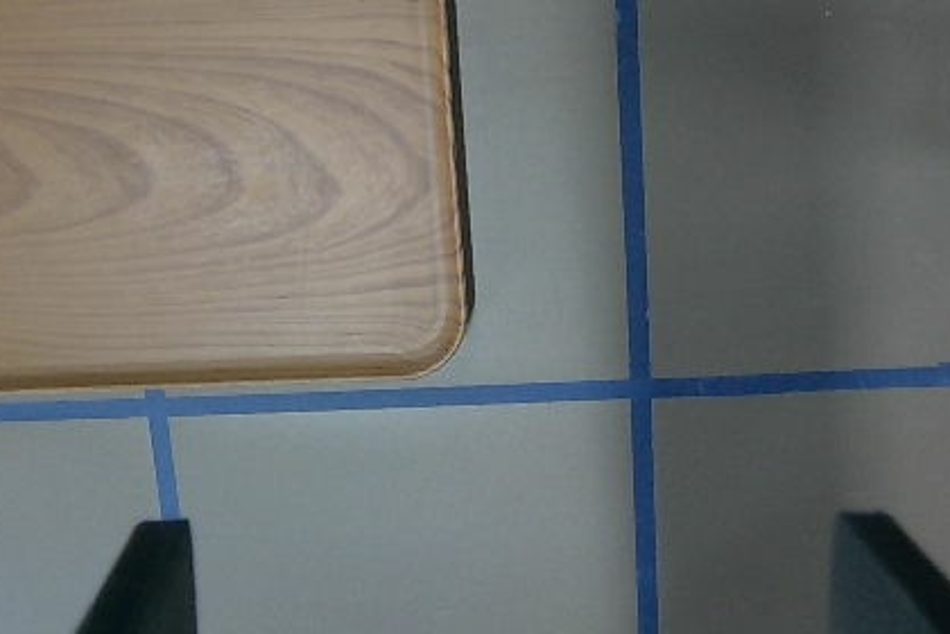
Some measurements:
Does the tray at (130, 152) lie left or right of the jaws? left
